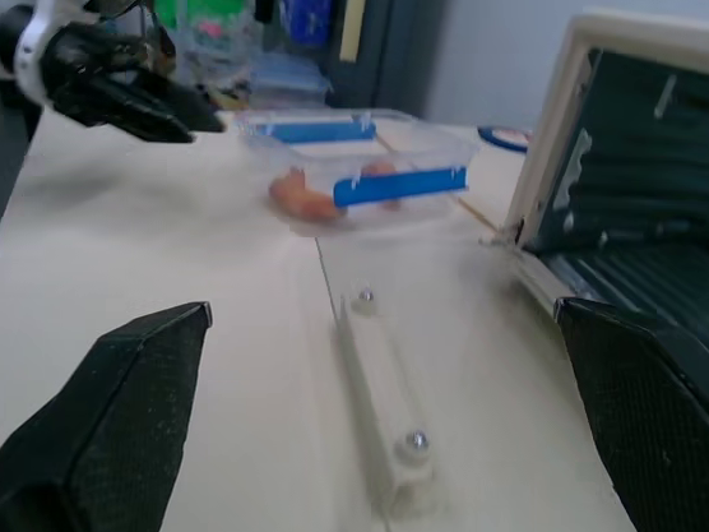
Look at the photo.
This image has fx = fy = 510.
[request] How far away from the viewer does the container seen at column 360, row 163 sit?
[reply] About 38.2 cm
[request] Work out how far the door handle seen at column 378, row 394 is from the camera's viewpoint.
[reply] About 22.6 cm
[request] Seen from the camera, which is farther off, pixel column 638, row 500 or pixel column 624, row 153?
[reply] Pixel column 624, row 153
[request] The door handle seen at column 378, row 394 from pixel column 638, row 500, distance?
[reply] About 15.8 cm
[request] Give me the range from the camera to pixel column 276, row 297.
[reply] About 31.7 cm
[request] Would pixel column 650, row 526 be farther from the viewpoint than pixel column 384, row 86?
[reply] No
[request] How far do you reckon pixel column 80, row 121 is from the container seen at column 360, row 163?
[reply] About 20.2 cm
